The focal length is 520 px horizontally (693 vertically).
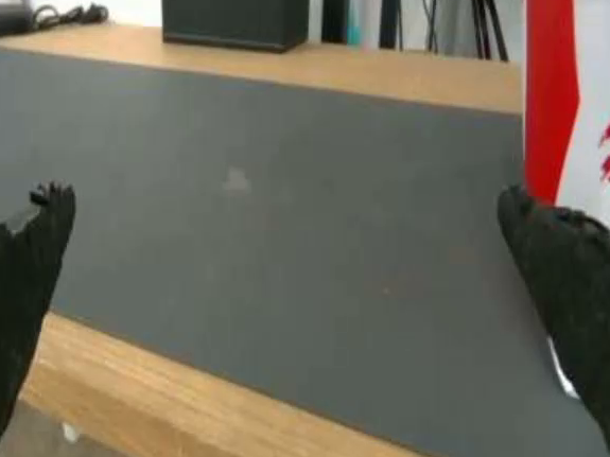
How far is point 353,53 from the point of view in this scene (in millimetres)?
771

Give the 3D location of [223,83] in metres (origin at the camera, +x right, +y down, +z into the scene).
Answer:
(-0.097, -0.127, 0.596)

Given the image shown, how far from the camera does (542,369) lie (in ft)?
0.802

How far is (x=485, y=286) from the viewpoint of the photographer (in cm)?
29.5

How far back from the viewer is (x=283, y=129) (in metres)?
0.484

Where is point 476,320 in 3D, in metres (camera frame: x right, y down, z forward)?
(0.084, 0.034, 0.271)

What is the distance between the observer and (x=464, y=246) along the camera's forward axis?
1.075ft

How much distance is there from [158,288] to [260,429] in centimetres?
9.7

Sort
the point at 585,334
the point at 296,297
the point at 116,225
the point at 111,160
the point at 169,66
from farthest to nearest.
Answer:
the point at 169,66
the point at 111,160
the point at 116,225
the point at 296,297
the point at 585,334

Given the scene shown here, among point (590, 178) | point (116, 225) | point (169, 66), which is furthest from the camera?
point (169, 66)

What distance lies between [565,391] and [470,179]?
19.5 centimetres

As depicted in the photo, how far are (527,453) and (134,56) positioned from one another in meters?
0.640

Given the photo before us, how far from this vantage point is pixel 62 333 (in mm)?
247

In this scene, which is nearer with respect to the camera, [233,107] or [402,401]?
[402,401]

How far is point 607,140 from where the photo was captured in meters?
0.206

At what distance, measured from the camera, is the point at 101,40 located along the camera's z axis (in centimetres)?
79.9

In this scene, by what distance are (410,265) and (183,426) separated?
153 mm

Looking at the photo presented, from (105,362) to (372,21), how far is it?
1.295m

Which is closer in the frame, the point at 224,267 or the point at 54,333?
the point at 54,333

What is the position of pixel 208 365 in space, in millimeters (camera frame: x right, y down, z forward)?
(-45, 47, 236)

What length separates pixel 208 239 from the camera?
32.1 cm

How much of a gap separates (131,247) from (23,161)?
162mm

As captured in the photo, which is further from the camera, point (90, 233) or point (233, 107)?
point (233, 107)
